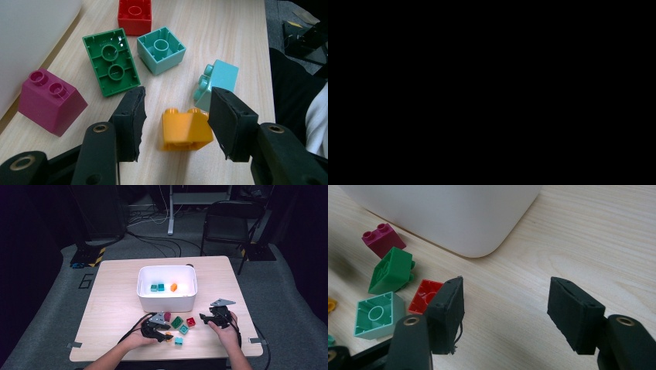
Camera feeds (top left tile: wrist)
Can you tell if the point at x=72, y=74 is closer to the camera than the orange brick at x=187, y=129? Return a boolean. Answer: false
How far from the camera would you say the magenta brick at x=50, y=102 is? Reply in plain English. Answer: Roughly 4.2 in from the viewpoint.
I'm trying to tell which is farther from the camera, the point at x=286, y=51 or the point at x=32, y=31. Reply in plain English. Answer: The more distant is the point at x=286, y=51.
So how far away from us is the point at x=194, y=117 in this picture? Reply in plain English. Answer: I'd estimate 3.8 in.
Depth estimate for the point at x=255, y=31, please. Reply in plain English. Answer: 8.0 in or so.
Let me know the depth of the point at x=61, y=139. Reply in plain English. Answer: About 4.9 in.
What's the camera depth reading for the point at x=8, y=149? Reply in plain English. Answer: 4.6 in from the camera.
